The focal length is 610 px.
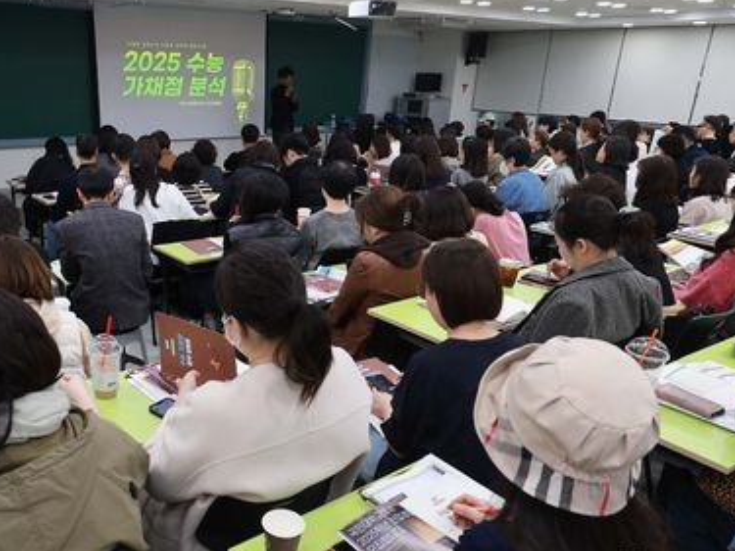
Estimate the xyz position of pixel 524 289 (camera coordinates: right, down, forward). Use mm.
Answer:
(876, 66, 3812)

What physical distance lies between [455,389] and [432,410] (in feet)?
0.34

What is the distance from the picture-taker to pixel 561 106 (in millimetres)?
14620

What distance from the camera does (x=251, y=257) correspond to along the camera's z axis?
5.50ft

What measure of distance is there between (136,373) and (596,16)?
1218cm

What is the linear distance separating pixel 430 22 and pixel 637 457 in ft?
44.0

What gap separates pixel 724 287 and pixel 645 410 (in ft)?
9.23

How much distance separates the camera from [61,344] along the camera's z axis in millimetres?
2102

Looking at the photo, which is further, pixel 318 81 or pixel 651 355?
pixel 318 81

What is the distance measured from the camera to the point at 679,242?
5054 millimetres

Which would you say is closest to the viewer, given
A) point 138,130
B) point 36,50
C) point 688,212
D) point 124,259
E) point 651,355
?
point 651,355

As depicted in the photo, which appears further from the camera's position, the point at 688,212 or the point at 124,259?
the point at 688,212

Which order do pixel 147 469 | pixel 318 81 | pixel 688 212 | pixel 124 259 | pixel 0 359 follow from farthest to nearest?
pixel 318 81
pixel 688 212
pixel 124 259
pixel 147 469
pixel 0 359

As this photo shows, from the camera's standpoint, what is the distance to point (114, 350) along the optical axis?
2.14 metres

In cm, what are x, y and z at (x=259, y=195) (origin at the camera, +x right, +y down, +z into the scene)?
(-70, -51, 377)

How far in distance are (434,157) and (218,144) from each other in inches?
253

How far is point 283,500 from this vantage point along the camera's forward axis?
1.65 m

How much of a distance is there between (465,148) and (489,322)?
4.27 m

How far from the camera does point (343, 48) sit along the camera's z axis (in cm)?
1315

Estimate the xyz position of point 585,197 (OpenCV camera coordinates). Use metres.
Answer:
(0.89, -0.34, 2.78)

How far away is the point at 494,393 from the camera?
121 cm

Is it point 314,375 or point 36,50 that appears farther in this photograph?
point 36,50

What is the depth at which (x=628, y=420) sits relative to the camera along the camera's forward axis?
3.41 feet
